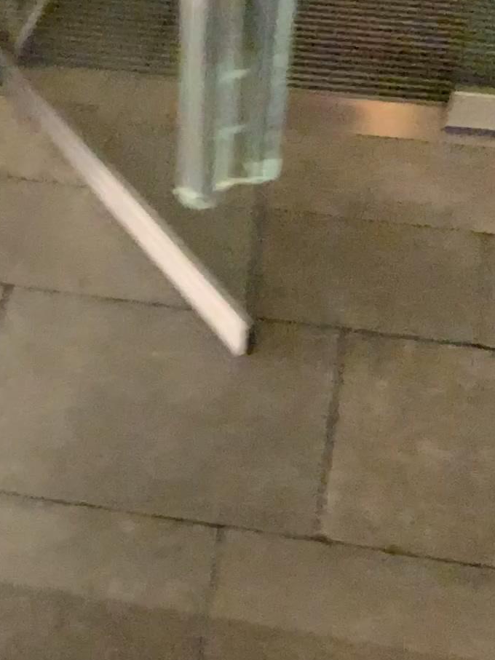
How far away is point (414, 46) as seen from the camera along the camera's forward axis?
3.36 metres

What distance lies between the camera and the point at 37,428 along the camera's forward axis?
2.42 m

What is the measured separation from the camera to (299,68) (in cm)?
325

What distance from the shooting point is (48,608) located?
84.3 inches

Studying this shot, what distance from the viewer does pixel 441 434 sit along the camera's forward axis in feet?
8.12

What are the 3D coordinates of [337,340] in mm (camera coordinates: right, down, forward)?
(199, 26, 2630)

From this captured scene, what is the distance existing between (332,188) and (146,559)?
1.15 m

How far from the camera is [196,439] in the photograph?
2417mm

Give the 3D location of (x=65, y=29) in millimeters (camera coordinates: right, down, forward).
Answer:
(-515, -840, 3334)

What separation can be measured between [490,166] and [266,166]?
0.70 metres

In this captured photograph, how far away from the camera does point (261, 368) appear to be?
8.39ft

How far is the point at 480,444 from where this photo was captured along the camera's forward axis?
8.06ft

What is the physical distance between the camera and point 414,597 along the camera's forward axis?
2.20 m

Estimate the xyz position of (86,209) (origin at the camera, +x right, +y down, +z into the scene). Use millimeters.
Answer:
(-391, -291, 2853)
